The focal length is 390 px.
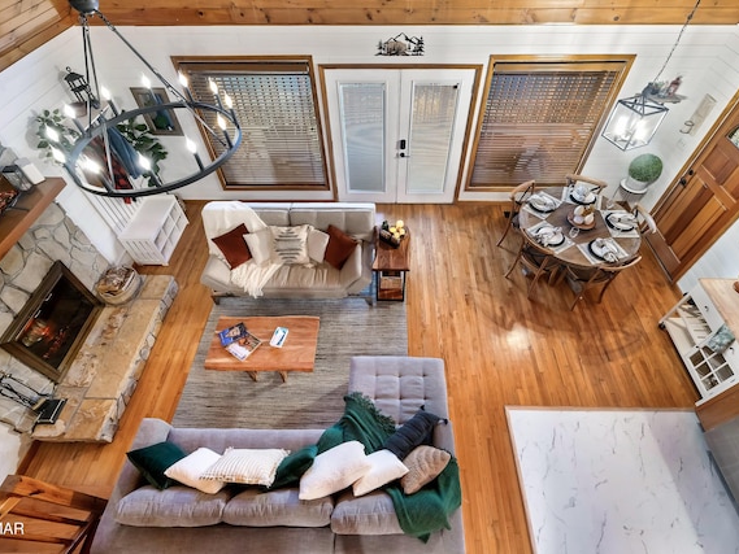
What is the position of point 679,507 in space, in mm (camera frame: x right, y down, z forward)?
(2376, 1768, 2940)

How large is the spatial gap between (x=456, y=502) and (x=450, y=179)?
382cm

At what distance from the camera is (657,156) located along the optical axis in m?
4.56

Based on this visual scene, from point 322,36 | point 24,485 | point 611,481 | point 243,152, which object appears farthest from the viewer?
point 243,152

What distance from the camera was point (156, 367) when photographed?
389cm

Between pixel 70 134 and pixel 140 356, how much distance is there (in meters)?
2.19

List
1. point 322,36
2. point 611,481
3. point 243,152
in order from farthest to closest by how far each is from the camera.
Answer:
point 243,152
point 322,36
point 611,481

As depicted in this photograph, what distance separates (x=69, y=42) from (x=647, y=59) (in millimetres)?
5607

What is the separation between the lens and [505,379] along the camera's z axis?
3.67 meters

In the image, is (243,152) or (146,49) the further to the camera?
(243,152)

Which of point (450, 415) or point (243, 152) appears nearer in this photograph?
point (450, 415)

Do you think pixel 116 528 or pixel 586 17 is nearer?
pixel 116 528

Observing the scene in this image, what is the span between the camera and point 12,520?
86.4 inches

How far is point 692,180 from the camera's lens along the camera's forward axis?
13.7 feet

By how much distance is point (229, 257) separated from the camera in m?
4.06

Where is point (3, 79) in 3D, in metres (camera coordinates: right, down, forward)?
(-2.89, -1.56, 3.21)

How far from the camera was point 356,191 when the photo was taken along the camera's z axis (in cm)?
533

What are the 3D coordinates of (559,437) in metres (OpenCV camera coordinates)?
(1.62, 1.37, 3.30)

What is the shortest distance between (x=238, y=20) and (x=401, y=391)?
3670 millimetres

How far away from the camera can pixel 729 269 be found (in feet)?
12.0

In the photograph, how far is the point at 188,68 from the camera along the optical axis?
13.5ft

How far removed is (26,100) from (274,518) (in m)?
3.89

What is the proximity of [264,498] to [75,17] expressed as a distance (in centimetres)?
450
